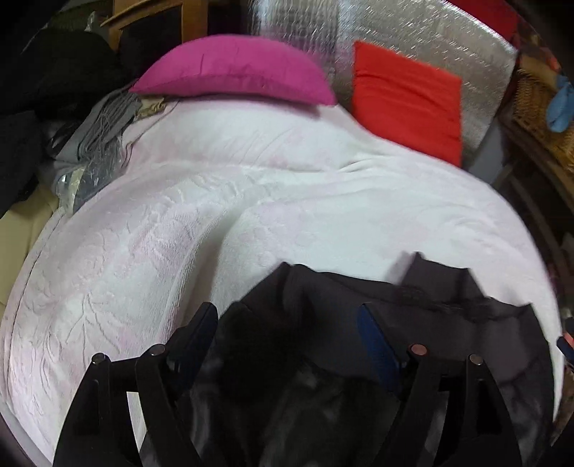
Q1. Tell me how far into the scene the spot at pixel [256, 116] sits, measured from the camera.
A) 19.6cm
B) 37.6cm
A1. B

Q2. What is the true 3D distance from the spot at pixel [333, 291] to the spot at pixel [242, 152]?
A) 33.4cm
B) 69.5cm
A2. A

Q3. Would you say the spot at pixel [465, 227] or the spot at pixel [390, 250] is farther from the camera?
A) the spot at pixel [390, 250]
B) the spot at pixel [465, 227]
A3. B

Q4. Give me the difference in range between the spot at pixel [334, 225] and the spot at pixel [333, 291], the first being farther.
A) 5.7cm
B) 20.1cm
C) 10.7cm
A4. C

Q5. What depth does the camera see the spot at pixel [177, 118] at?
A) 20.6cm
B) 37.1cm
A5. B

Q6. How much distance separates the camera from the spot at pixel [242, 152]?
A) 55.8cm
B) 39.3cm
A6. B

